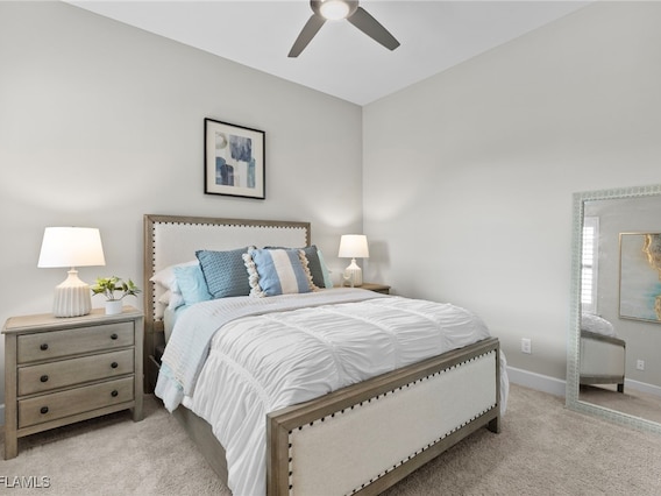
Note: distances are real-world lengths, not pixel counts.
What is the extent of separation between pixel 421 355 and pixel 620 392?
166 cm

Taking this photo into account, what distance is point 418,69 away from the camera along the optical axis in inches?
142

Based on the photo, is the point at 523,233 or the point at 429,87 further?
the point at 429,87

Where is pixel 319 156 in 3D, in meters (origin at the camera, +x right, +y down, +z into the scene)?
(-0.12, -1.05, 4.15)

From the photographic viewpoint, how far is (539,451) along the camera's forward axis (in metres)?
2.02

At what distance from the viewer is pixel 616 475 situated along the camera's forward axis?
5.92 ft

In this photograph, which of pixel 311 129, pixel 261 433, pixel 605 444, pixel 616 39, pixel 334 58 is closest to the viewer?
pixel 261 433

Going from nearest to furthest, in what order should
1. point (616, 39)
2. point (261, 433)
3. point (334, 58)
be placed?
point (261, 433), point (616, 39), point (334, 58)

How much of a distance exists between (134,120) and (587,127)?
3.53 m

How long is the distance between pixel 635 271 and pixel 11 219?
420cm

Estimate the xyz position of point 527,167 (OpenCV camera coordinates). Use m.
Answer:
(1.67, -0.68, 2.99)

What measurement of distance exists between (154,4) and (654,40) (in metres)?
3.50

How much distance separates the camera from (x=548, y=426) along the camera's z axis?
2305mm

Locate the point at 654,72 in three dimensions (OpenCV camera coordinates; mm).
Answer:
(2163, -1168, 2330)

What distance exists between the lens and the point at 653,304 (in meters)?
2.26

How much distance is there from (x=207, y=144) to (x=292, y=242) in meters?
1.24

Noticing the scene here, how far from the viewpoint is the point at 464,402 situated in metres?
1.98

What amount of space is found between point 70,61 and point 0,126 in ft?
2.20

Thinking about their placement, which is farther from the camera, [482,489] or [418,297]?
[418,297]

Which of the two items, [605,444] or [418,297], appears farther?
[418,297]

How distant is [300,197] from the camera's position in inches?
157

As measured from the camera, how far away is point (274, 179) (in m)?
3.78

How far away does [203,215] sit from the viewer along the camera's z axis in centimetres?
332
